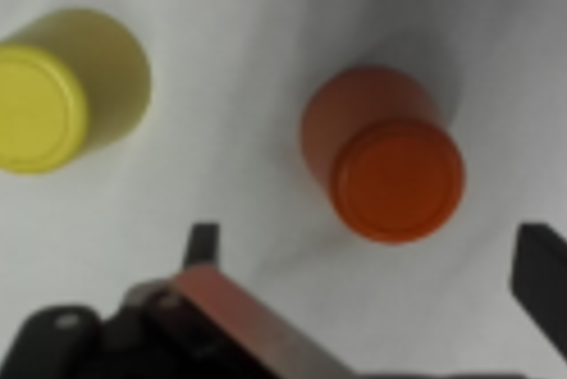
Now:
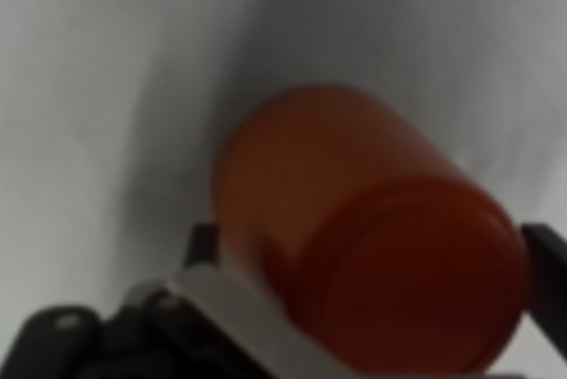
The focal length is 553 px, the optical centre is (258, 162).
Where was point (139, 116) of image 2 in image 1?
[264, 86]
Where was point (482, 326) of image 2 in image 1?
[444, 197]
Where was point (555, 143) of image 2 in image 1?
[543, 106]
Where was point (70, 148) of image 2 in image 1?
[224, 104]
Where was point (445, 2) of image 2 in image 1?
[461, 12]
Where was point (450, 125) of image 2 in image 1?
[465, 93]
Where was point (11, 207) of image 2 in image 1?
[190, 139]
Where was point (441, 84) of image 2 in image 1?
[458, 65]
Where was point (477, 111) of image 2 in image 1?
[485, 84]
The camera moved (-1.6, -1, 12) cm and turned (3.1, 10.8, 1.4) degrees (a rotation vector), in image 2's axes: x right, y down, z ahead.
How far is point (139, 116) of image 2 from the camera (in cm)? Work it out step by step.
In image 1: (264, 86)
Lens distortion: small
Without the rotation = (264, 86) rotated by (-3.1, -10.8, -1.4) degrees = (157, 117)
Shift in x = 157 − 139 = 18 px
Pixels from centre = 157 − 258 = -101 px
Depth = (focal length × move right − pixels from centre × move ahead) ÷ shift = (553 × (-1.6) − (-101) × 12) ÷ 18 = (-884.8 − (-1212)) ÷ 18 = 327.2 ÷ 18 = 18.2 cm
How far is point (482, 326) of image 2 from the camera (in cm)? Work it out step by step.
In image 1: (444, 197)
Lens distortion: small
Without the rotation = (444, 197) rotated by (-3.1, -10.8, -1.4) degrees = (335, 222)
Shift in x = 335 − 482 = -147 px
Pixels from centre = 335 − 258 = 77 px
Depth = (focal length × move right − pixels from centre × move ahead) ÷ shift = (553 × (-1.6) − 77 × 12) ÷ (-147) = (-884.8 − 924) ÷ (-147) = -1808.8 ÷ (-147) = 12.3 cm
